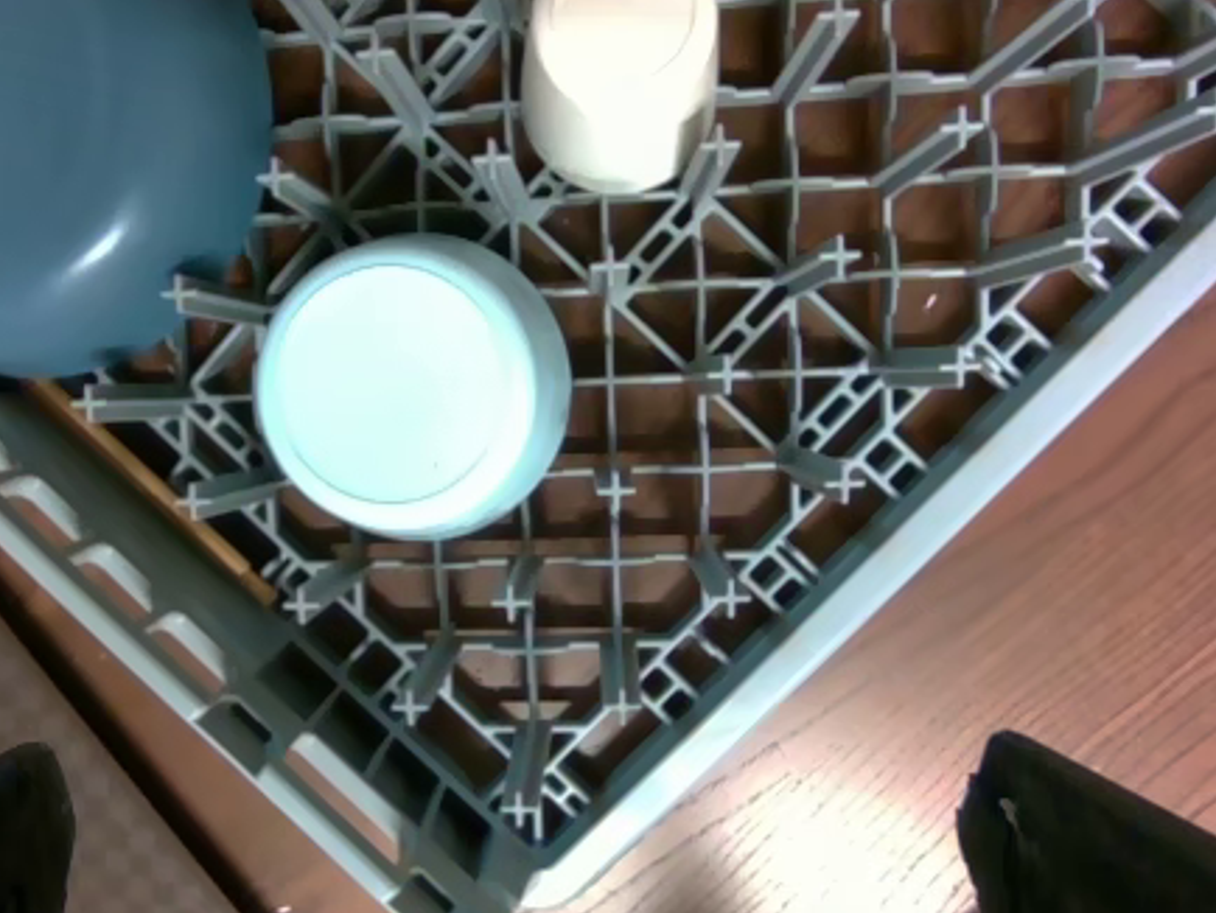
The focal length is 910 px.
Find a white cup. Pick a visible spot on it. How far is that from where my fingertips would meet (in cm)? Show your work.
Where the fingertips would meet: at (499, 820), depth ≈ 9.5 cm
White cup: at (617, 68), depth ≈ 28.3 cm
Forward = object depth − fingertip depth = 28.3 − 9.5 = 18.8 cm
Right of the fingertips ≈ 3.6 cm
Down from the fingertips ≈ -16.5 cm
Distance = √(forward² + right² + down²) = √(18.8² + 3.6² + (-16.5)²) = 25.3 cm
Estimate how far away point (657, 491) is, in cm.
39.3
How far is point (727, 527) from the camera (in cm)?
39.1
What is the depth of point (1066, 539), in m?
0.39
